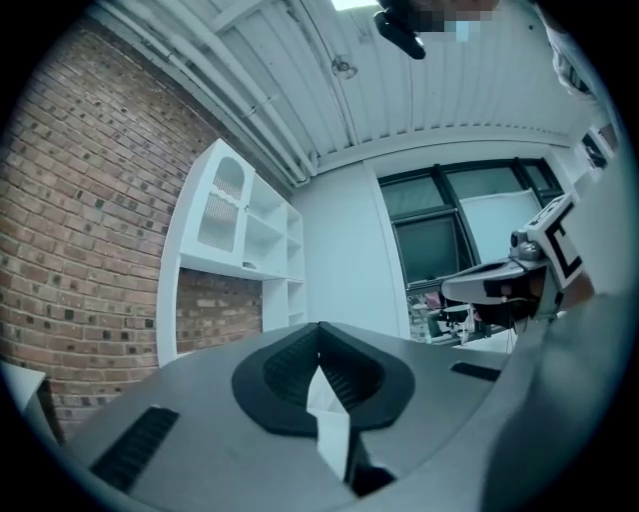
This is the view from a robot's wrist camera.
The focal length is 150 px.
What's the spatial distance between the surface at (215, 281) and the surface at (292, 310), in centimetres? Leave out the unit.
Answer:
66.9
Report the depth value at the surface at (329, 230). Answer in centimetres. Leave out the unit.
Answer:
162.0
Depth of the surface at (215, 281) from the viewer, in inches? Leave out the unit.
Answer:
31.9
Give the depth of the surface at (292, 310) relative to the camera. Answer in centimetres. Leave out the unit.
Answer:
123.1
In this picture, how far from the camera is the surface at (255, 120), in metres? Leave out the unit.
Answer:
0.966
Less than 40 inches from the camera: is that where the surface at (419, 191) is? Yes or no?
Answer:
no
